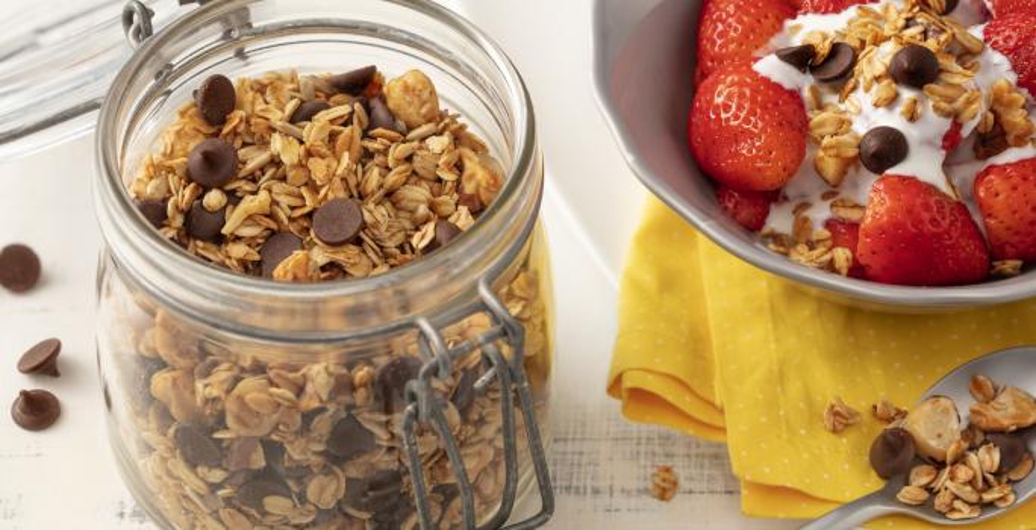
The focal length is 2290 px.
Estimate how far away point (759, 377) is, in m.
0.53
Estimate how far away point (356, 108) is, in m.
0.49
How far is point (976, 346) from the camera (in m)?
0.54
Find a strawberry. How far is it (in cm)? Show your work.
Pixel: (920, 236)
Edges: (867, 211), (988, 268)
Size in the image = √((988 − 867)² + (268 − 211)²) = 134 px
Real size ≈ 3.1 cm
Distance from the camera = focal length × real size ÷ size in the image = 2290 × 3.1 ÷ 134 = 53.0 cm
